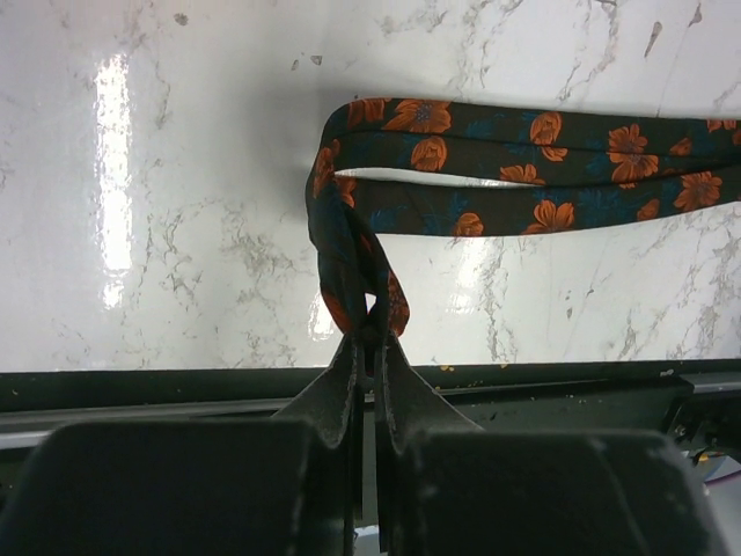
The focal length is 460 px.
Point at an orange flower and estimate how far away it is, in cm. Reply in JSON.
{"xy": [420, 116], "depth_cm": 25.5}
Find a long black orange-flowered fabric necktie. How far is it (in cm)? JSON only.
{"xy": [595, 170], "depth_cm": 30.9}
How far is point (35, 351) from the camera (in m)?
0.238
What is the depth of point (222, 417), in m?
0.296
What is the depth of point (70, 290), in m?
0.232
